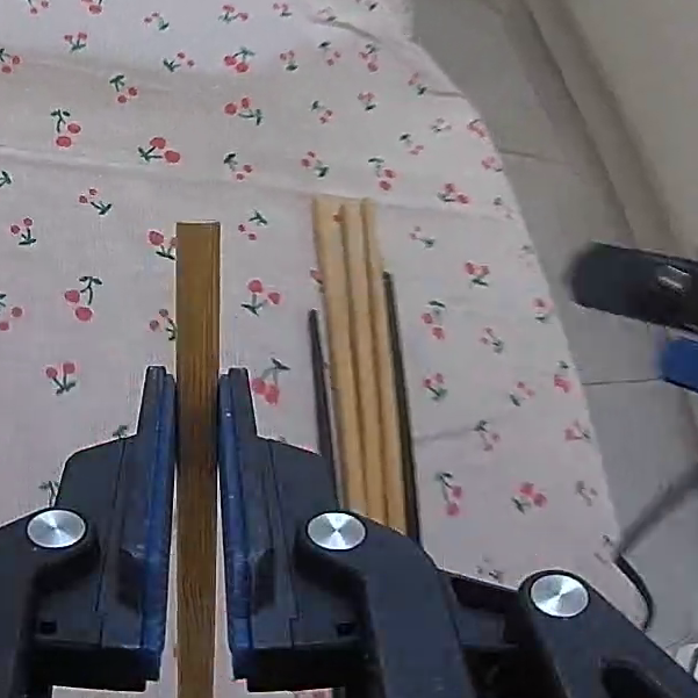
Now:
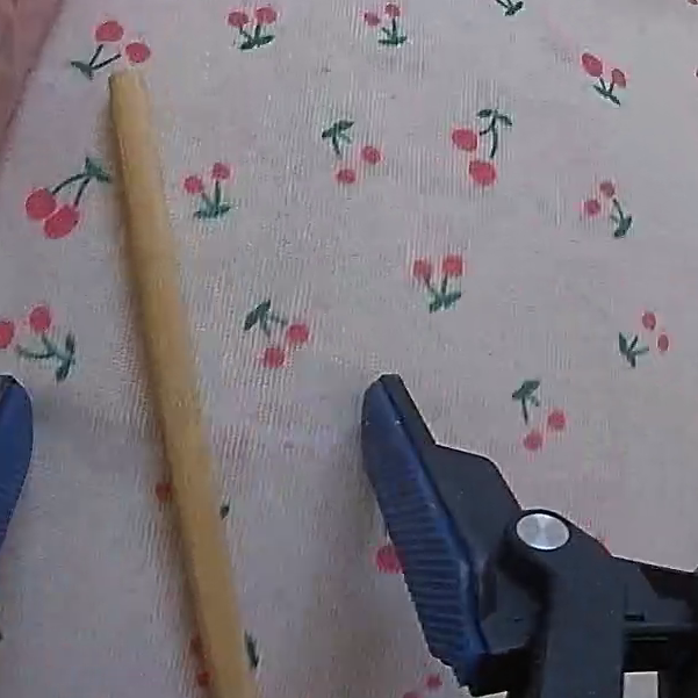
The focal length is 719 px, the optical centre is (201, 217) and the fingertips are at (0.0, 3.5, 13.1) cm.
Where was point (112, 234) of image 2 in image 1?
out of view
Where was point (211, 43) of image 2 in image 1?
out of view
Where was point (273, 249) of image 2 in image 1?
out of view
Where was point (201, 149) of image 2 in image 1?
out of view
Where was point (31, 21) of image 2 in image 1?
out of view
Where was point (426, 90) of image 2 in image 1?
[49, 269]
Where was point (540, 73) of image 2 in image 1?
[121, 249]
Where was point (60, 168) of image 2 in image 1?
out of view
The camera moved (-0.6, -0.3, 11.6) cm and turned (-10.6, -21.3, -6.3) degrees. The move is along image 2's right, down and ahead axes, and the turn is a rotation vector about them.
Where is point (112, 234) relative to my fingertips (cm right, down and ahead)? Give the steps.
Match in image 1: out of view, so can't triangulate
Estimated depth ≈ 13.7 cm
Right of the camera = (x − centre x) × depth / focal length = (112 − 201) × 13.7 / 719 = -1.7 cm
Down from the camera = (y − centre y) × depth / focal length = (234 − 217) × 13.7 / 719 = 0.3 cm
From the fingertips = (right, down, depth) − fingertips = (-1.7, 0.3, 13.7) − (0.0, 3.5, 13.1) = (-1.7, -3.2, 0.6) cm
Between the fingers? no
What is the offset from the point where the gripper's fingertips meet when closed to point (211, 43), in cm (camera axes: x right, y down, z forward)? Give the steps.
Match in image 1: out of view, so can't triangulate
Estimated depth ≈ 15.2 cm
Right of the camera = (x − centre x) × depth / focal length = (211 − 201) × 15.2 / 719 = 0.2 cm
Down from the camera = (y − centre y) × depth / focal length = (43 − 217) × 15.2 / 719 = -3.7 cm
From the fingertips = (right, down, depth) − fingertips = (0.2, -3.7, 15.2) − (0.0, 3.5, 13.1) = (0.2, -7.2, 2.1) cm
Between the fingers? no
